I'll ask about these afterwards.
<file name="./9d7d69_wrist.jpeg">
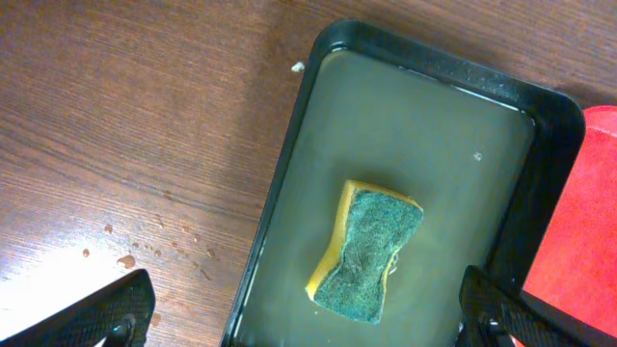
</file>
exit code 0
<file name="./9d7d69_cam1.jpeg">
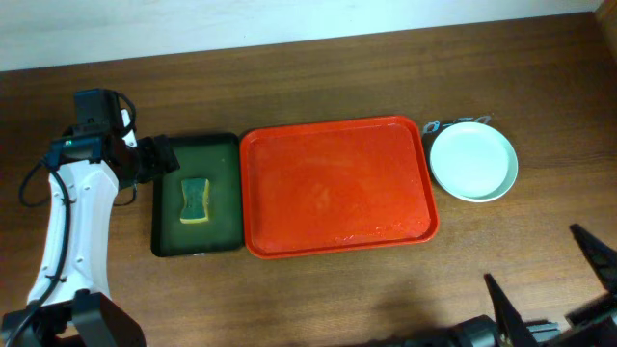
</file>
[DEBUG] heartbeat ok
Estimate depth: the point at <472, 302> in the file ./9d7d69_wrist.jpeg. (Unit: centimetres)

8.9 centimeters

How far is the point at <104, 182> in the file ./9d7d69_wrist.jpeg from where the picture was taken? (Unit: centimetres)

23.6 centimeters

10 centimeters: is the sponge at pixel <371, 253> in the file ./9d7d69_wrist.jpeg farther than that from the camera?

yes

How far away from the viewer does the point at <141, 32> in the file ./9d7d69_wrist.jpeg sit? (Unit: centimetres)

22.7 centimeters

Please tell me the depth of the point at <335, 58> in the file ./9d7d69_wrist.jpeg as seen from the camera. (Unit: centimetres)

22.9 centimeters

